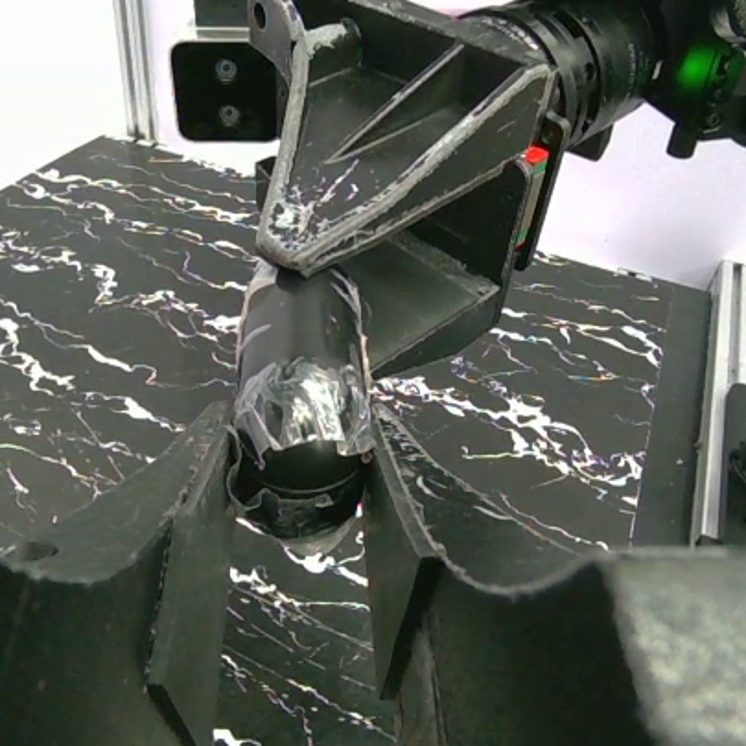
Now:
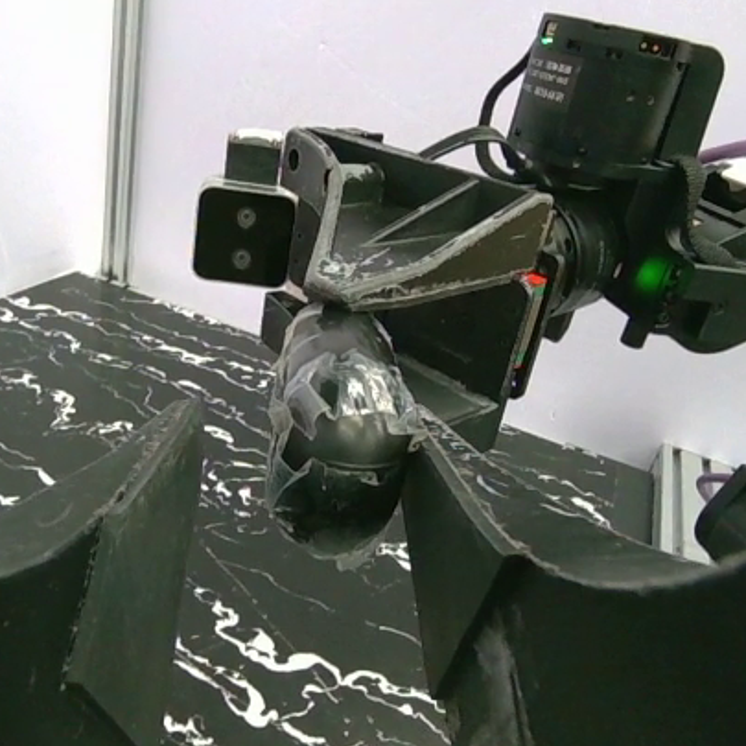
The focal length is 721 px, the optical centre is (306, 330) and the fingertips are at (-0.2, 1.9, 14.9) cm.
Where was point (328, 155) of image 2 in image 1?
[293, 19]
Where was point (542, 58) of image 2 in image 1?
out of view
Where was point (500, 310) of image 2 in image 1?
[496, 192]
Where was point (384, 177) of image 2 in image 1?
[361, 37]
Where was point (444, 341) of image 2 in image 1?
[439, 219]
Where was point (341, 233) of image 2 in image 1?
[306, 140]
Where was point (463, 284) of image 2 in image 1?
[441, 198]
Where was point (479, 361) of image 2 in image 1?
[478, 243]
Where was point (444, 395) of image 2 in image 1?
[439, 287]
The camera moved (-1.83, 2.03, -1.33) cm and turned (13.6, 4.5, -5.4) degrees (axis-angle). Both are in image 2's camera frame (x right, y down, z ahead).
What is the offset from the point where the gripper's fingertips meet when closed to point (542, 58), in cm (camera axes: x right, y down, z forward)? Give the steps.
In image 1: out of view, so can't triangulate
Estimated depth ≈ 26.9 cm
Right of the camera ≈ 8.9 cm
Down from the camera ≈ -10.3 cm
Offset = (right, down, depth) - fingertips = (8.9, -10.3, 26.9) - (-0.2, 1.9, 14.9) = (9.1, -12.2, 12.0) cm
Between the fingers? no
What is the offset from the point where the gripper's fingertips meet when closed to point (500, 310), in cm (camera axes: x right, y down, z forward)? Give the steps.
In image 1: (496, 192)
Lens distortion: small
Corrected for the turn = (496, 192) rotated by (-13.6, -4.5, 5.4) degrees = (438, 381)
Shift in y = 381 - 310 = 71 px
Pixels from centre = 381 - 330 = 51 px
Depth = (focal length · move down - pixels from centre · move ahead) / shift = (721 · 2.03 - 51 · (-1.33)) / 71 = (1463.63 - (-67.83)) / 71 = 1531.46 / 71 = 21.6 cm
Right of the camera = (x - centre x) · depth / focal length = (500 - 306) · 21.6 / 721 = 5.8 cm
Down from the camera = (y - centre y) · depth / focal length = (310 - 330) · 21.6 / 721 = -0.6 cm
Offset = (right, down, depth) - fingertips = (5.8, -0.6, 21.6) - (-0.2, 1.9, 14.9) = (6.0, -2.5, 6.7) cm
Between the fingers? no
